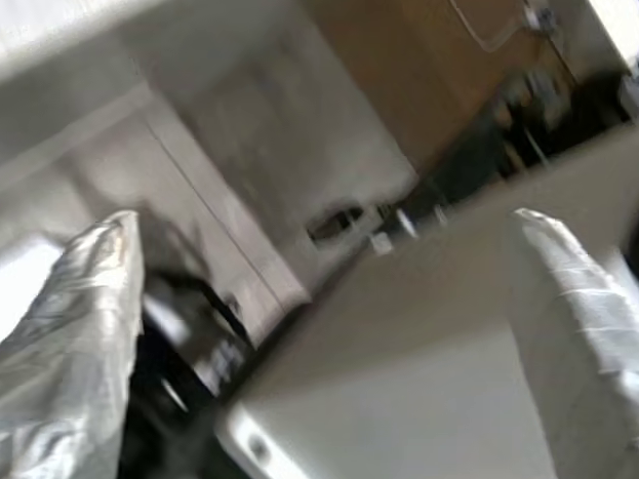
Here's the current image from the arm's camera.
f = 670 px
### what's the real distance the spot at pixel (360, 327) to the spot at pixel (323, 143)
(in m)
1.19

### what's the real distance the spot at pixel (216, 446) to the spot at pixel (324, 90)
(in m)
1.29

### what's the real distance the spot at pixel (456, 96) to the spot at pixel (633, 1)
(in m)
1.08

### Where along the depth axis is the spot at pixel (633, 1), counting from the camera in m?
0.78

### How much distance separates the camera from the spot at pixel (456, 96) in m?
1.85

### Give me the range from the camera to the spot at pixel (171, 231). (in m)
1.22

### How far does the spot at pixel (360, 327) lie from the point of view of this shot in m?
0.37

